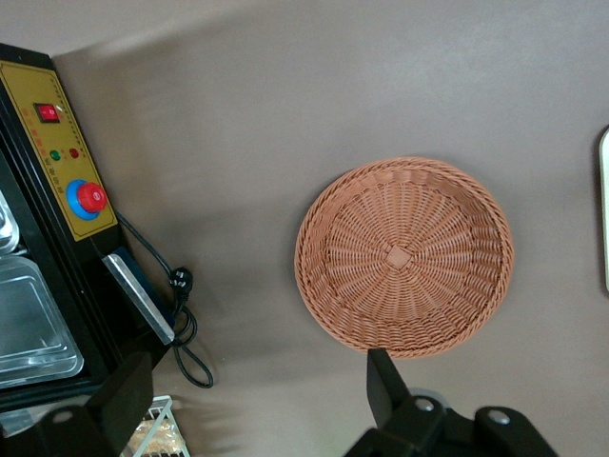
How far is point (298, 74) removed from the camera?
500 millimetres

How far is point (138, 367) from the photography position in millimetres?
132

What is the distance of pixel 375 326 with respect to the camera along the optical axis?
57.1 centimetres

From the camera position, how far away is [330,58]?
490 mm

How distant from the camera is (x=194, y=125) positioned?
534 millimetres

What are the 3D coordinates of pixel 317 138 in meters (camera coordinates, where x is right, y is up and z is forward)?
(0.015, 0.134, 0.521)

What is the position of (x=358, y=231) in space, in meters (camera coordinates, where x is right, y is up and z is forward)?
(0.075, 0.002, 0.541)

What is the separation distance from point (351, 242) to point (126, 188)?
359mm

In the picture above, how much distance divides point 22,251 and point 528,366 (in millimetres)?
764

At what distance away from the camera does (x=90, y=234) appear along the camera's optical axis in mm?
510

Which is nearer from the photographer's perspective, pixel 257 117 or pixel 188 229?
pixel 257 117

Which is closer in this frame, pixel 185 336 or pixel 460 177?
pixel 460 177

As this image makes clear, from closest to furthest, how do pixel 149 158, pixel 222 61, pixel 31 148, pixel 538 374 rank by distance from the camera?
pixel 31 148
pixel 222 61
pixel 149 158
pixel 538 374

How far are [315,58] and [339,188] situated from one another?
0.581 ft

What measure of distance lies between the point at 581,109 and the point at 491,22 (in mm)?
164

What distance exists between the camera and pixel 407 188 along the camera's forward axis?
0.517 metres

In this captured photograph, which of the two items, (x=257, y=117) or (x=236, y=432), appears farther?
(x=236, y=432)

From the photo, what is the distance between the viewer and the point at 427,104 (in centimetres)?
49.4

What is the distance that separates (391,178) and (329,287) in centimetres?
18.7

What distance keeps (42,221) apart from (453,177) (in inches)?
20.25

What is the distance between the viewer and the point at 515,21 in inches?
17.97

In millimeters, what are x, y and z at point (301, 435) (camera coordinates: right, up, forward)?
(-11, -374, 681)

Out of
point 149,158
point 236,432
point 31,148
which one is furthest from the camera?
point 236,432
